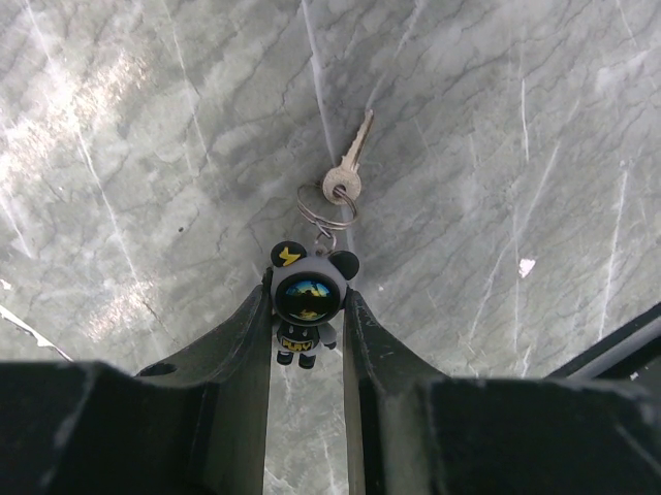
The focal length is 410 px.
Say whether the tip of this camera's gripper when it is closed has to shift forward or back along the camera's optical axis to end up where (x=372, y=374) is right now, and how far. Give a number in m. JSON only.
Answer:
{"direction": "back", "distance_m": 0.075}

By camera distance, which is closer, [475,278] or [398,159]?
[398,159]

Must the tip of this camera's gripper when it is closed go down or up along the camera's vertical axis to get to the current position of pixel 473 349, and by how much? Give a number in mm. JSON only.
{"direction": "down", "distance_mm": 30}

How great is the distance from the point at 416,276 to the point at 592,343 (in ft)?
0.388

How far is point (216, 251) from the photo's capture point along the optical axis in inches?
5.79

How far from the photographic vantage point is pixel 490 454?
0.030 meters

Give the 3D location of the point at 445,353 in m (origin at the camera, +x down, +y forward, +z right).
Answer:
(0.049, 0.192, 0.055)

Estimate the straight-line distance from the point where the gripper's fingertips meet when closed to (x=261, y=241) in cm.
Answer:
2.8

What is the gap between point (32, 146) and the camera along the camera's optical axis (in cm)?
12.1

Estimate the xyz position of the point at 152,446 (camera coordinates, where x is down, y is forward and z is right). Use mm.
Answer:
(23, 46, -20)

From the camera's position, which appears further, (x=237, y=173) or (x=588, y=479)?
(x=237, y=173)

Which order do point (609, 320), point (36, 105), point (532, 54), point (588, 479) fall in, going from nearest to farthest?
point (588, 479), point (36, 105), point (532, 54), point (609, 320)

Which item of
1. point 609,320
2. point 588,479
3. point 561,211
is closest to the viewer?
point 588,479

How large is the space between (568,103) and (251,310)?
0.143m

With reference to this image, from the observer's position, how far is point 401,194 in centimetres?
15.5

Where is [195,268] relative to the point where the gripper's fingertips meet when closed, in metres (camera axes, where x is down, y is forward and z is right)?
(-0.011, -0.001, -0.043)

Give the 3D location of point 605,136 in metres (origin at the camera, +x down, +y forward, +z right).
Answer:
(-0.047, 0.165, 0.114)

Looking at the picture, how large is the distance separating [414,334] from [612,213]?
0.346 ft

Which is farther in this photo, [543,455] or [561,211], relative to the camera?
[561,211]

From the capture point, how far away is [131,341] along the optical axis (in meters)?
0.154

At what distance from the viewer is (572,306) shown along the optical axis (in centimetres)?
19.9

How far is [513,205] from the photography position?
168 mm

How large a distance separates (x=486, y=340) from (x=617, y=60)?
12.9cm

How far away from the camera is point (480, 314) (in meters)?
0.187

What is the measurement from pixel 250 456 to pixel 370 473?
0.033m

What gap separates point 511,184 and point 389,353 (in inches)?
4.31

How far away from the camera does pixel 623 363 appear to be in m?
0.231
